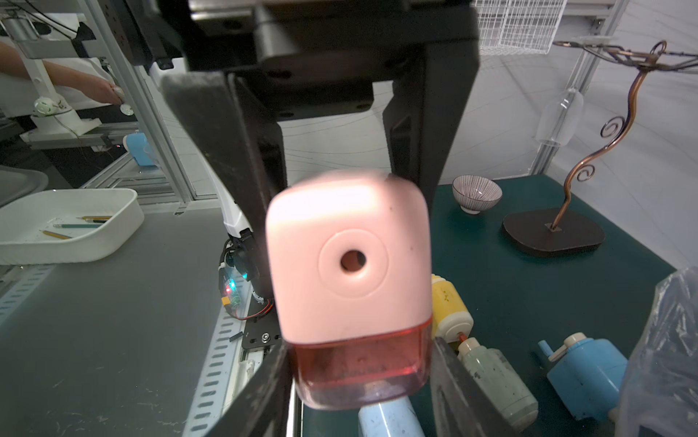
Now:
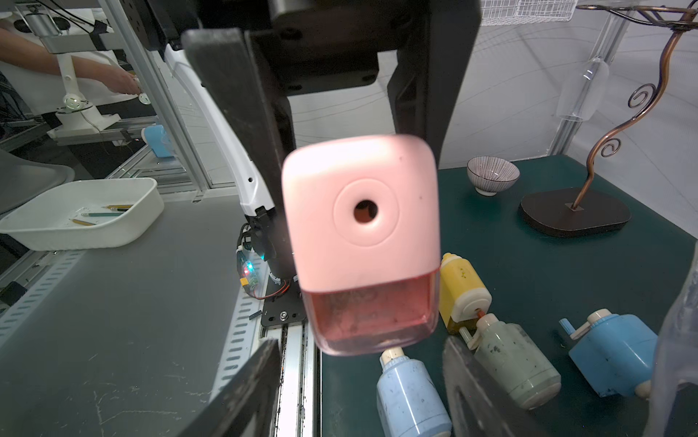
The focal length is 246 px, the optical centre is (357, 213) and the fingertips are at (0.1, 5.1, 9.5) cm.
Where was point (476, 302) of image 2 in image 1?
[459, 325]
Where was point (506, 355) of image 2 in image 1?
[486, 382]
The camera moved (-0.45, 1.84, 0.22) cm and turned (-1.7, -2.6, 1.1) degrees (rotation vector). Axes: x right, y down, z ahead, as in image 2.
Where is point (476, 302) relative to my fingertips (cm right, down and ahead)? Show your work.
Same point in image 1: (459, 325)
Lens distortion: small
Corrected for the turn = (459, 325) rotated by (1.7, 2.6, -1.1) degrees = (473, 316)
Shift in y = 316 − 302 = 14 px
Pixels from centre = 316 − 213 = 103 px
Depth = (focal length × move down − pixels from centre × move ahead) ÷ shift = (246 × 1.84 − 103 × 0.22) ÷ 14 = (452.64 − 22.66) ÷ 14 = 429.98 ÷ 14 = 30.7 cm
Right of the camera ≈ 14.8 cm
Down from the camera ≈ 10.4 cm
From the fingertips = (right, down, depth) − fingertips = (14.8, 10.4, 30.7) − (0.1, 5.1, 9.5) = (14.7, 5.3, 21.2) cm
Between the fingers? no
